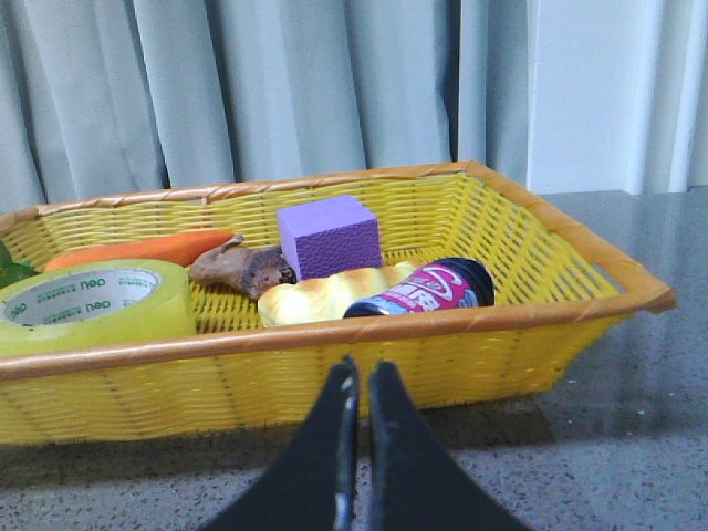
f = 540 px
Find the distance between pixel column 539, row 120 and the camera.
Relative to the camera, pixel column 539, row 120 sits at a depth of 61.6 centimeters.
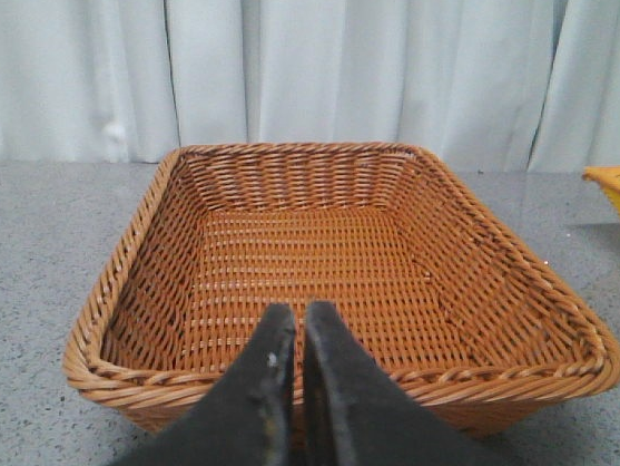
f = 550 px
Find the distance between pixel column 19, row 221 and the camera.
Relative to the camera, pixel column 19, row 221 sits at a depth of 51.0 centimeters.
